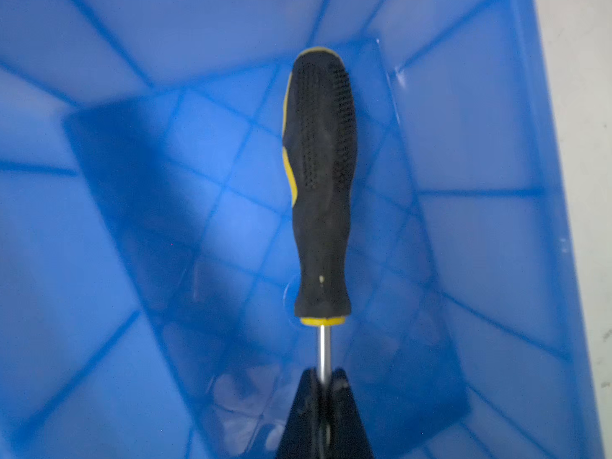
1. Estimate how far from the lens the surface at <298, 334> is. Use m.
About 0.120 metres
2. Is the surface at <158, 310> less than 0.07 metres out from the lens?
No
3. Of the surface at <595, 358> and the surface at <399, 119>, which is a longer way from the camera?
The surface at <595, 358>
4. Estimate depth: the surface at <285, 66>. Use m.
About 0.104 metres
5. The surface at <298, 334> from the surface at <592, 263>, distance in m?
About 0.177 metres
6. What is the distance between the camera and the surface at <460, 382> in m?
About 0.141 metres
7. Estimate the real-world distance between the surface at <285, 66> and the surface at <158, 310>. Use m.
About 0.096 metres
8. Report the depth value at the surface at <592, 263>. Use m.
About 0.155 metres
